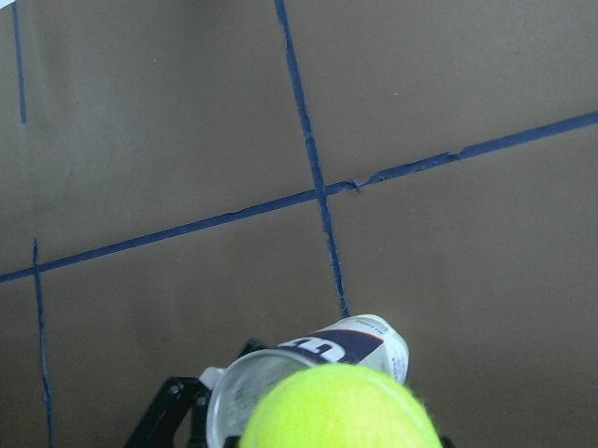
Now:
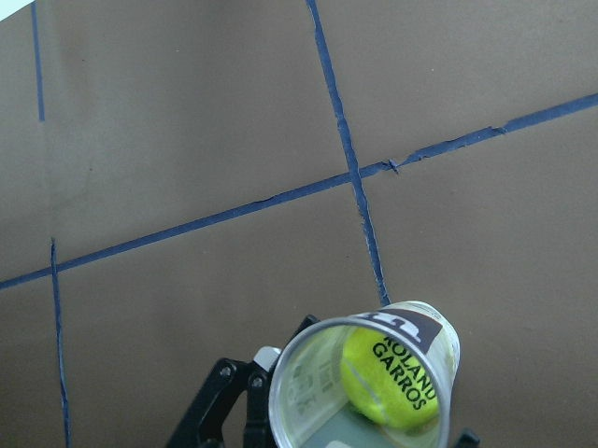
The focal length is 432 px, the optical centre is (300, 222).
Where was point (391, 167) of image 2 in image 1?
[354, 187]
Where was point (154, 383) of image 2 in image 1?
[131, 381]
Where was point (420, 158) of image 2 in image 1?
[382, 179]
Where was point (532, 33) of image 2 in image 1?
[490, 63]
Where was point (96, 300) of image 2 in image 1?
[77, 301]
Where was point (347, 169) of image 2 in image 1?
[313, 186]
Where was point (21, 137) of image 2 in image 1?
[3, 138]
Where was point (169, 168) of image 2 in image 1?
[146, 176]
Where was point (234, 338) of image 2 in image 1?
[205, 342]
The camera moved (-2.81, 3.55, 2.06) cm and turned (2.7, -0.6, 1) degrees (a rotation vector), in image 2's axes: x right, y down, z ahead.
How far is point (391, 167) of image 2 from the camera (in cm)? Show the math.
In image 1: (354, 187)
Lens distortion: small
With the camera's turn undone = (354, 187) rotated by (-2.7, 0.6, -1) degrees = (358, 206)
Parallax in y = 206 - 167 = 39 px
Pixels from centre = 206 - 222 = -16 px
Depth = (focal length * move down - pixels from centre * move ahead) / parallax = (432 * 3.55 - (-16) * 2.06) / 39 = (1533.6 - (-32.96)) / 39 = 1566.56 / 39 = 40.2 cm
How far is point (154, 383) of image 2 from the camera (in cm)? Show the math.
In image 1: (131, 381)
Lens distortion: small
With the camera's turn undone = (131, 381) rotated by (-2.7, 0.6, -1) degrees = (136, 407)
Parallax in y = 407 - 383 = 24 px
Pixels from centre = 407 - 222 = 185 px
Depth = (focal length * move down - pixels from centre * move ahead) / parallax = (432 * 3.55 - 185 * 2.06) / 24 = (1533.6 - 381.1) / 24 = 1152.5 / 24 = 48.0 cm
